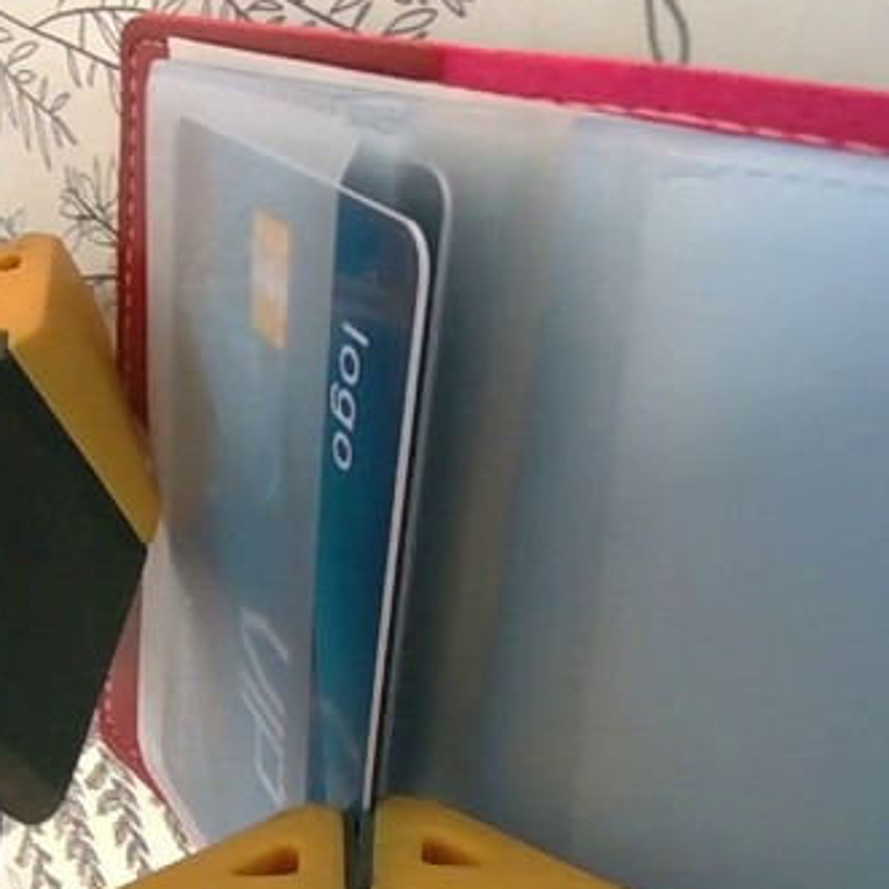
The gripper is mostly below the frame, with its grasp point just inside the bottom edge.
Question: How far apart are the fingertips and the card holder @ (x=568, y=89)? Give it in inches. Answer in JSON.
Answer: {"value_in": 3}

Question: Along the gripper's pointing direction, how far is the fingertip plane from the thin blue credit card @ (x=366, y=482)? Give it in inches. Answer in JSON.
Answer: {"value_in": 1}

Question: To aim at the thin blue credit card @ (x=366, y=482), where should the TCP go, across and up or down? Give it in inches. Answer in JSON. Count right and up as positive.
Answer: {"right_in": 0, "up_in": 1}

